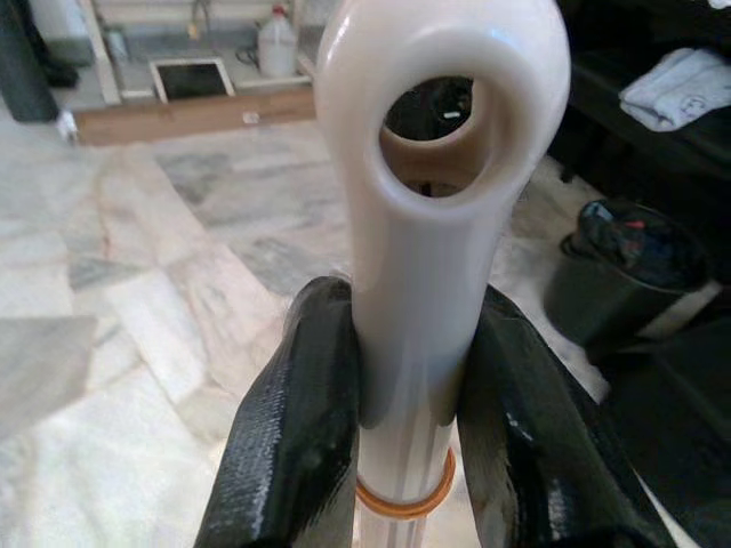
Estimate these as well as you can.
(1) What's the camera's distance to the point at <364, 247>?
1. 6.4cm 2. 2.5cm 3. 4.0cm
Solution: 1. 6.4cm
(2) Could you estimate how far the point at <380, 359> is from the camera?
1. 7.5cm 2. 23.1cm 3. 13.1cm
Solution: 1. 7.5cm
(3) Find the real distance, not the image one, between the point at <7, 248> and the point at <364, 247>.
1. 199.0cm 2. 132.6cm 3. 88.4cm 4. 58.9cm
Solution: 2. 132.6cm
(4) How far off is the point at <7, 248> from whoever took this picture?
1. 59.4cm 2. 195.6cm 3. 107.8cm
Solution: 3. 107.8cm
